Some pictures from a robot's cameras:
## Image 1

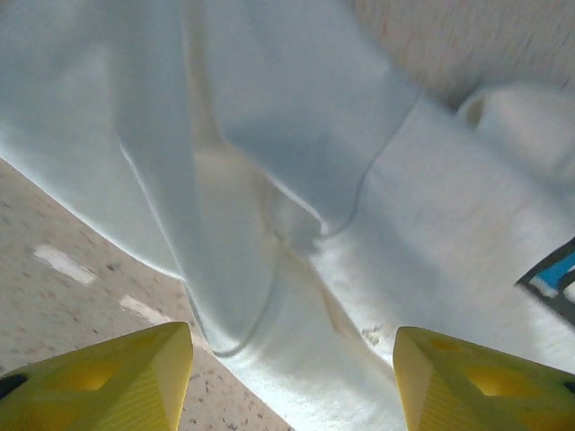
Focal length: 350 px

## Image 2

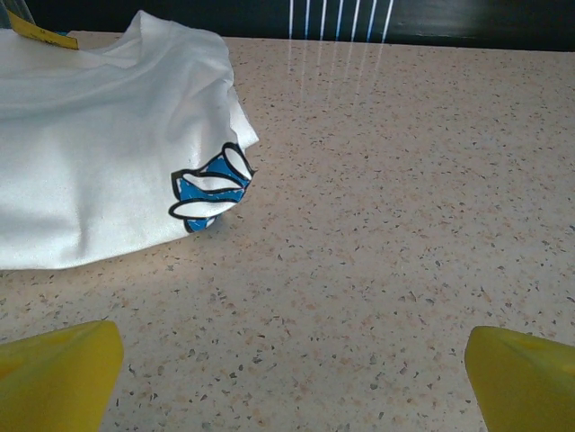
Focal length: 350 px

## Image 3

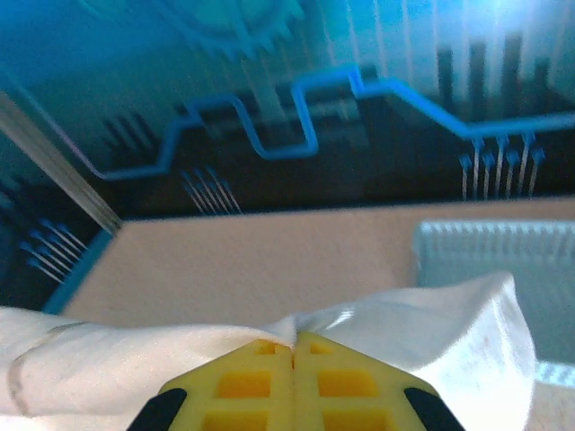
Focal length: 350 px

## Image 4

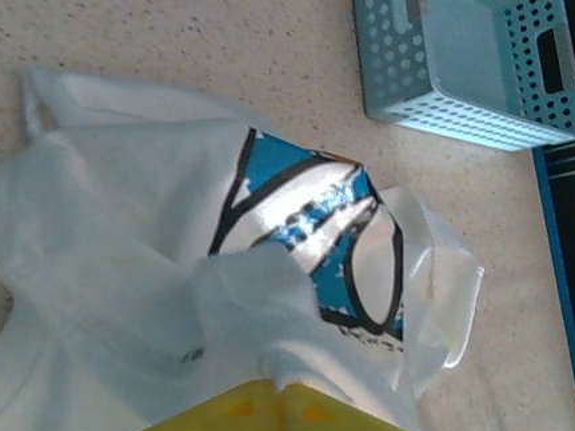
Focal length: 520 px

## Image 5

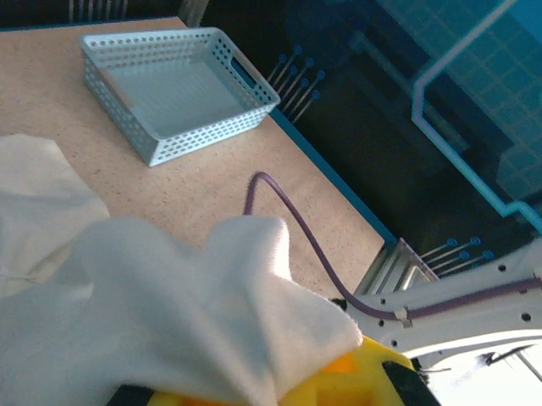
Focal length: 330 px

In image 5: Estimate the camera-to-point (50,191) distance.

Its depth is about 42.9 centimeters.

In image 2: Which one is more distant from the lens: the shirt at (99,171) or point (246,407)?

The shirt at (99,171), it's more distant.

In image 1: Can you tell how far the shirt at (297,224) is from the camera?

That's 18.0 centimeters.

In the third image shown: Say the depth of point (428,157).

It's 63.8 centimeters away.

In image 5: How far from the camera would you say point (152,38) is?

I'd estimate 57.1 centimeters.

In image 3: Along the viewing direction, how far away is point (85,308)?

The camera is 79.7 centimeters from point (85,308).

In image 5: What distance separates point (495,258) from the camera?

Estimated at 65.2 centimeters.

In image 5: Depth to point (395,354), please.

It's 6.5 centimeters away.

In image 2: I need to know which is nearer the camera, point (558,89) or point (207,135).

That's point (207,135).

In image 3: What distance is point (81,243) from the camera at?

The camera is 95.6 centimeters from point (81,243).

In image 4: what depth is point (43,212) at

It's 23.6 centimeters away.

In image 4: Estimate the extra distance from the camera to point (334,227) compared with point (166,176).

About 4.5 centimeters further away.

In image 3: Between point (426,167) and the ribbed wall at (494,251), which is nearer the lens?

It looks like the ribbed wall at (494,251) is nearer.

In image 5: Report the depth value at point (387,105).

I'd estimate 64.0 centimeters.

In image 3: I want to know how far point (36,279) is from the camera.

Close to 83.9 centimeters.

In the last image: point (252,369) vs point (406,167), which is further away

Point (406,167) is the farther one.

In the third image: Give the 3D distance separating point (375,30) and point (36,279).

Best guess: 90.9 centimeters.

